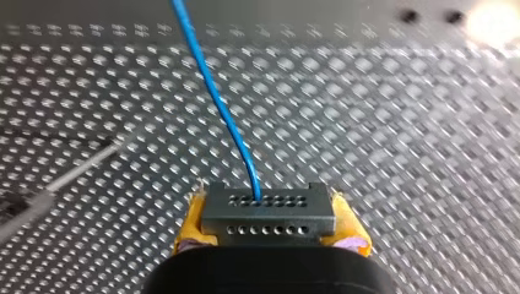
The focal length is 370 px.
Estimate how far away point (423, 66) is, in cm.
27.6
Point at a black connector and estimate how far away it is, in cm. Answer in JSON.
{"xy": [267, 207], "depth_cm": 11.6}
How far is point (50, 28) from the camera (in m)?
0.316
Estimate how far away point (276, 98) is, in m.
0.305
